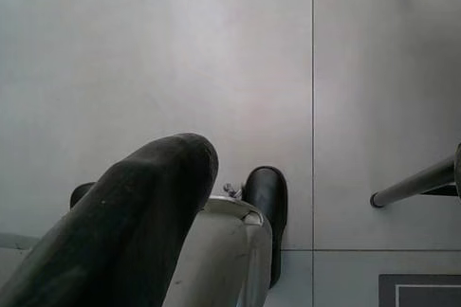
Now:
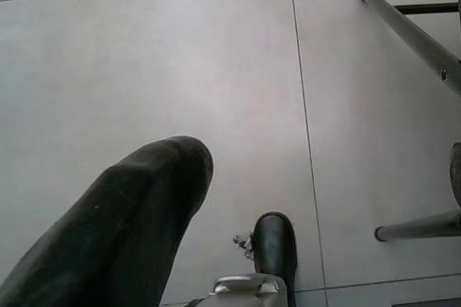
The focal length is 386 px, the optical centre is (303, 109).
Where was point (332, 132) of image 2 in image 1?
[338, 91]
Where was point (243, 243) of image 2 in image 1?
[233, 193]
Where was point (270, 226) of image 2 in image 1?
[263, 180]
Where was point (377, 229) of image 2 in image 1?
[373, 195]
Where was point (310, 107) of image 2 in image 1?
[318, 63]
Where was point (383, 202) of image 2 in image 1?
[383, 169]
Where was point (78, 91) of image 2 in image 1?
[79, 21]
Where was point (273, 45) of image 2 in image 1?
out of view
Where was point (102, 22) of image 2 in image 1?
out of view
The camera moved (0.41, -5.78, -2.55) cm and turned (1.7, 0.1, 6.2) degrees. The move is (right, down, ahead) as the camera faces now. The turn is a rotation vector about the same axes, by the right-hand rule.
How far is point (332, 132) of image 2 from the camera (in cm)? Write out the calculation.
Same point in image 1: (338, 91)
Lens distortion: small
Without the rotation = (338, 91) rotated by (-1.7, -0.1, -6.2) degrees = (336, 99)
Parallax in y = 99 - 132 = -33 px
Pixels from centre = 99 - 109 = -10 px
Depth = (focal length · move down - pixels from centre · move ahead) / parallax = (386 · (-5.78) - (-10) · (-2.55)) / (-33) = (-2231.08 - 25.5) / (-33) = -2256.58 / (-33) = 68.4 cm
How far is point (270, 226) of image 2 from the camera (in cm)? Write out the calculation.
Same point in image 1: (263, 180)
Lens distortion: small
Without the rotation = (263, 180) rotated by (-1.7, -0.1, -6.2) degrees = (271, 196)
Parallax in y = 196 - 226 = -30 px
Pixels from centre = 196 - 109 = 87 px
Depth = (focal length · move down - pixels from centre · move ahead) / parallax = (386 · (-5.78) - 87 · (-2.55)) / (-30) = (-2231.08 - (-221.85)) / (-30) = -2009.23 / (-30) = 67.0 cm
